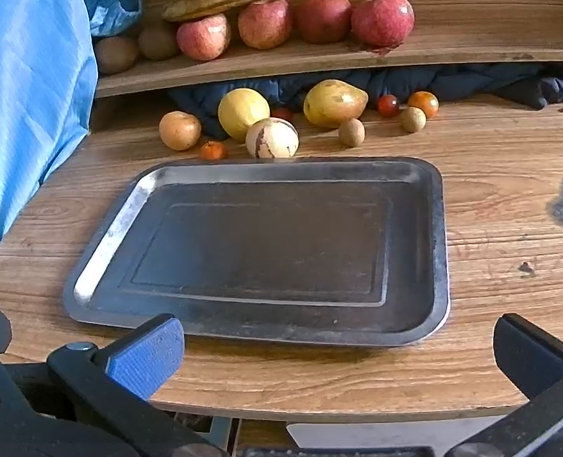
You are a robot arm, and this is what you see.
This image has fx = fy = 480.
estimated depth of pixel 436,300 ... 302 millimetres
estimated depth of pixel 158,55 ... 575 millimetres
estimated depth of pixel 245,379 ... 304 millimetres
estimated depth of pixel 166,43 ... 565 millimetres
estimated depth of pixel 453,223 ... 370 millimetres
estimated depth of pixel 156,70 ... 563 millimetres
